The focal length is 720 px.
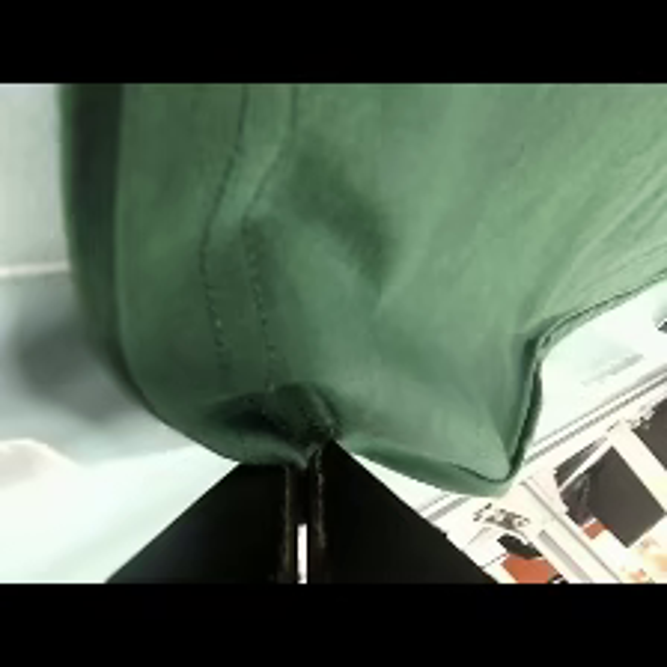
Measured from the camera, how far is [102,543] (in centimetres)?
16.5

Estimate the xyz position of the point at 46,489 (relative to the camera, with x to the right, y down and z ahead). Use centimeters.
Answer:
(-5.0, 2.7, 13.5)

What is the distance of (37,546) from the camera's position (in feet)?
0.485

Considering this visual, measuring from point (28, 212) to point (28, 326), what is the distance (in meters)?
0.020

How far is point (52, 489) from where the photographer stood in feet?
0.447

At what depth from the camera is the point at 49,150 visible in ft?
0.277

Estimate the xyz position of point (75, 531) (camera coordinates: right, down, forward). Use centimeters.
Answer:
(-5.0, 4.0, 15.3)

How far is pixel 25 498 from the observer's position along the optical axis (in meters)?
0.133

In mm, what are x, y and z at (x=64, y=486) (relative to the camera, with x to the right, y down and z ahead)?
(-48, 27, 138)

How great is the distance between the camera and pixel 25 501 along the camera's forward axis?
0.134m

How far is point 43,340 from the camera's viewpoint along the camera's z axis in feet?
0.346

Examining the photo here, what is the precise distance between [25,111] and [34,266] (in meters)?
0.023

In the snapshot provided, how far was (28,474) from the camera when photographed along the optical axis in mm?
128

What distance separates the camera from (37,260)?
0.094 meters
